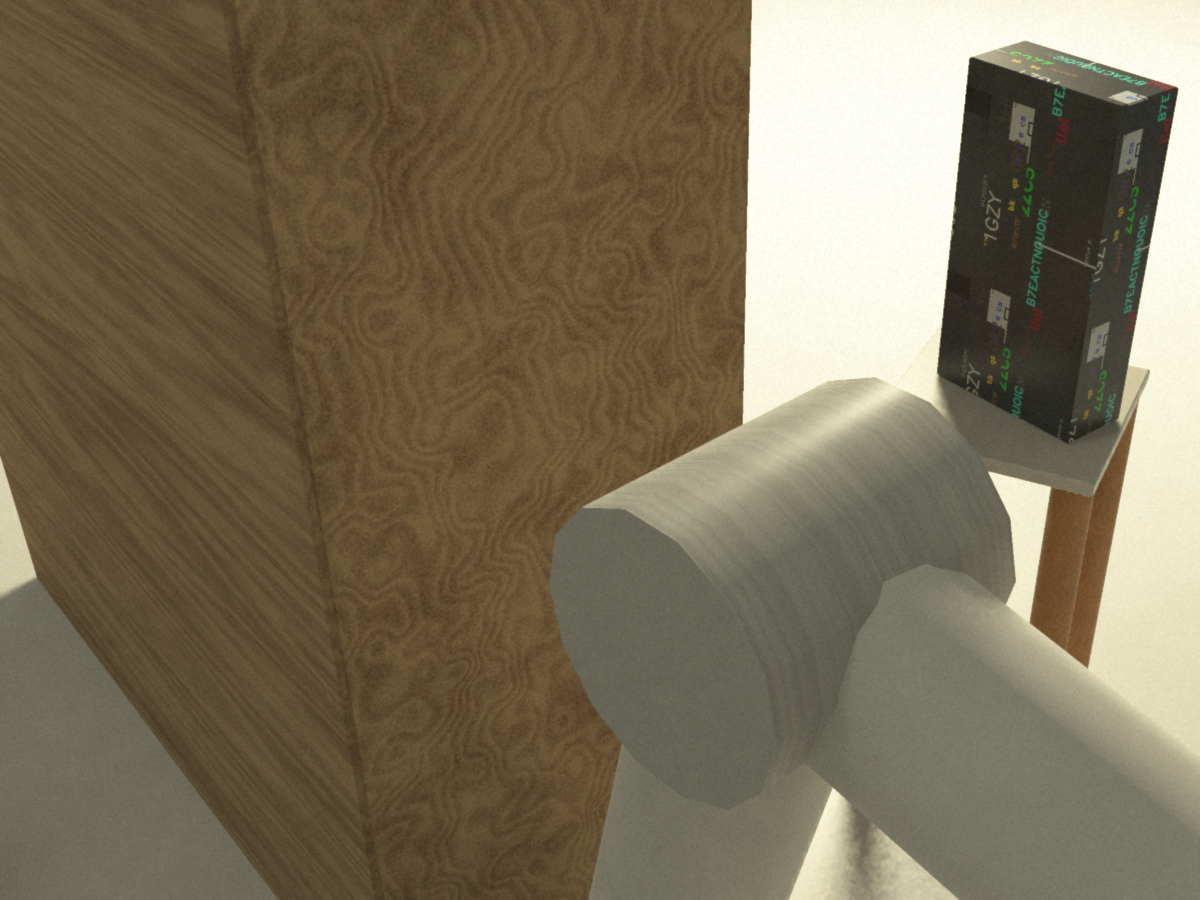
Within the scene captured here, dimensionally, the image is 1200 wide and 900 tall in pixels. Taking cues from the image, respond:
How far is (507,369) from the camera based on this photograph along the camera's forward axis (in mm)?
583

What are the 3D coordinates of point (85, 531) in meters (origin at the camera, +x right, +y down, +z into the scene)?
(-0.307, 0.049, 0.889)

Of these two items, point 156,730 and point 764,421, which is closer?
point 764,421

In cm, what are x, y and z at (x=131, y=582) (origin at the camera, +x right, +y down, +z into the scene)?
(-26.4, 7.5, 83.8)

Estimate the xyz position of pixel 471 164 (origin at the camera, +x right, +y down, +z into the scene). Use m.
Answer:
(-0.046, -0.102, 0.531)

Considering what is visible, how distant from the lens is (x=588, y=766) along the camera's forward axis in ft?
2.373

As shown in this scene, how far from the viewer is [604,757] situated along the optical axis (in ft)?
2.390

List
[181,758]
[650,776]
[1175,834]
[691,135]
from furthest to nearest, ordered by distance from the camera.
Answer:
[181,758]
[691,135]
[650,776]
[1175,834]

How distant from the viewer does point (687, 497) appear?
0.373 m

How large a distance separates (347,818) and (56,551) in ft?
1.383

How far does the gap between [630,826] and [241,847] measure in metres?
0.460

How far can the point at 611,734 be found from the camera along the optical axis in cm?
72.4

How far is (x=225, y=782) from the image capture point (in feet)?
2.720

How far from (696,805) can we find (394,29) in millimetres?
265

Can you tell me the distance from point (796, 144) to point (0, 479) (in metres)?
0.971

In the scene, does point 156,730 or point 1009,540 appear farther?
point 156,730

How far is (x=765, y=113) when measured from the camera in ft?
5.992

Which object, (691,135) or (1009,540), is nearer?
(1009,540)

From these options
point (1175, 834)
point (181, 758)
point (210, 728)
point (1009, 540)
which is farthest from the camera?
point (181, 758)

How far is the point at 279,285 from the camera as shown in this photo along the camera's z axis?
506mm

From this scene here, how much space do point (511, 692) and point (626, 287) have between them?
0.191 meters

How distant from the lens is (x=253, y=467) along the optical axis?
23.15 inches

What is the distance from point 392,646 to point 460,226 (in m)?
0.178
